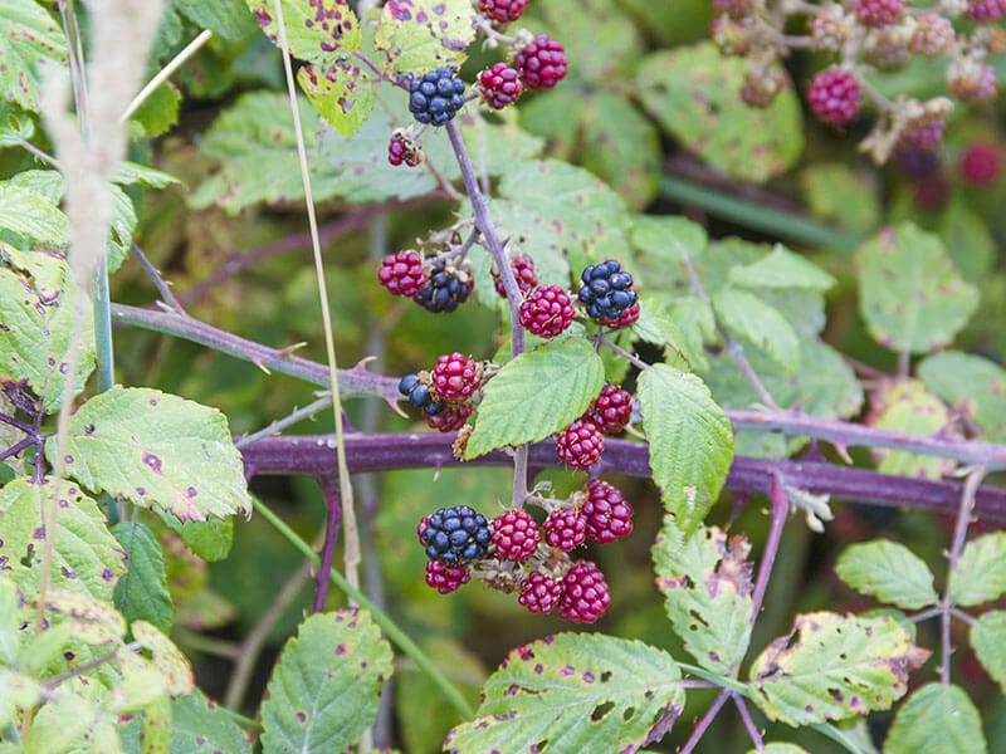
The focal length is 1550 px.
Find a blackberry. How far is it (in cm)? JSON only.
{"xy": [457, 535], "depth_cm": 36.6}
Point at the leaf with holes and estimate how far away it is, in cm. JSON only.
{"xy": [156, 454], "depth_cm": 36.8}
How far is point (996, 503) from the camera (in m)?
0.47
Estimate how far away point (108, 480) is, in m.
0.36
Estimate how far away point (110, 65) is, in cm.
28.6
